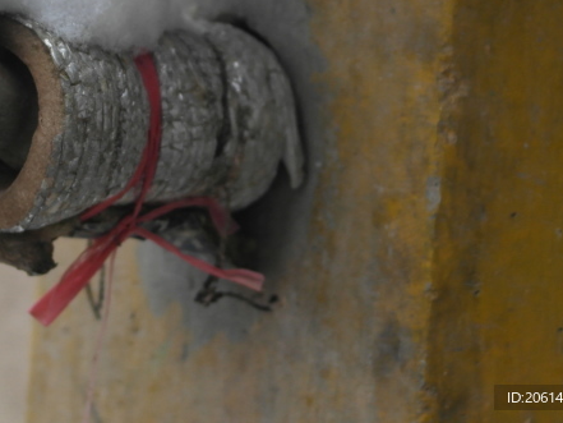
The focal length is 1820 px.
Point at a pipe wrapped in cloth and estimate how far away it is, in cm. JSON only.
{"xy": [114, 119], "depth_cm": 59.3}
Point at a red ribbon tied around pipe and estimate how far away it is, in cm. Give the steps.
Position in the image: (139, 217)
Edges: (47, 325), (155, 63)
Apparent size = sqrt((155 - 47)^2 + (325 - 63)^2) = 283 px
Actual size: about 10.1 cm
Distance from the camera = focal length * actual size / apparent size = 1820 * 10.1 / 283 = 65.0 cm
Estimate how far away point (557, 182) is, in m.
0.63
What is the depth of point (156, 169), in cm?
62.0
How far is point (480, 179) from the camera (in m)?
0.62
